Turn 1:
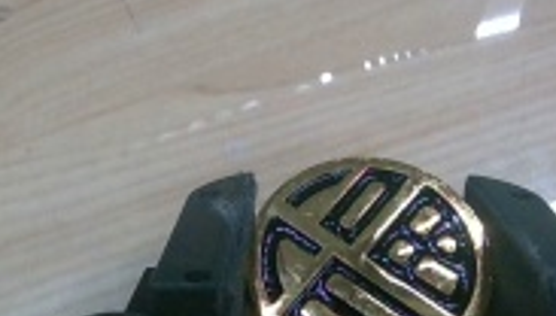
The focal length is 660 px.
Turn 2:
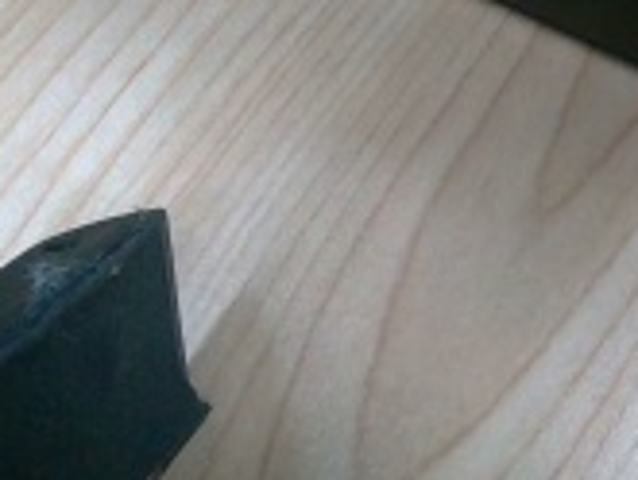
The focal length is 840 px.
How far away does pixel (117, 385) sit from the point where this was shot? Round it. About 3 inches from the camera.
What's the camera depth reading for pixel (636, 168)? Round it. I'd estimate 4 inches.
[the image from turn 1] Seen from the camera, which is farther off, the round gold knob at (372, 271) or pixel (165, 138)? Pixel (165, 138), it's more distant.
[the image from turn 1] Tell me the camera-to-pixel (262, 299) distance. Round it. Its depth is about 3 inches.
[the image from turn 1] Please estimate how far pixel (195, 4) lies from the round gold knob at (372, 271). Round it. Roughly 4 inches in a straight line.
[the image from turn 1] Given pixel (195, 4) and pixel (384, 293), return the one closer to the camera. That's pixel (384, 293).
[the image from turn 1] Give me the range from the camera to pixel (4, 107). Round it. Its depth is about 6 inches.
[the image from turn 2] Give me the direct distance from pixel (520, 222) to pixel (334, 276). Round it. It comes to 1 inch.
